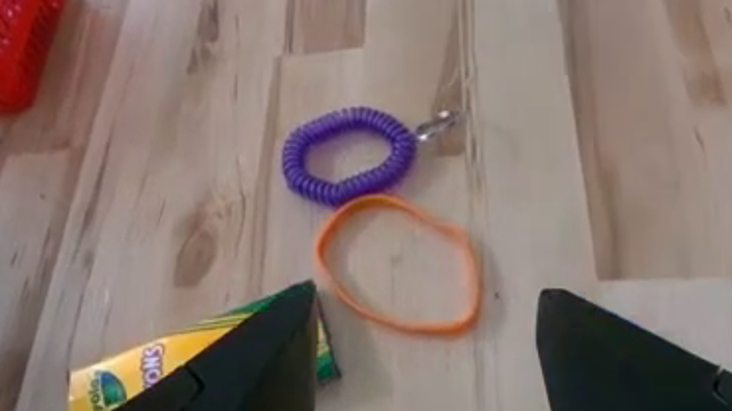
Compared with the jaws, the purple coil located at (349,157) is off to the left.
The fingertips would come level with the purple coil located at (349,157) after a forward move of 17 cm.
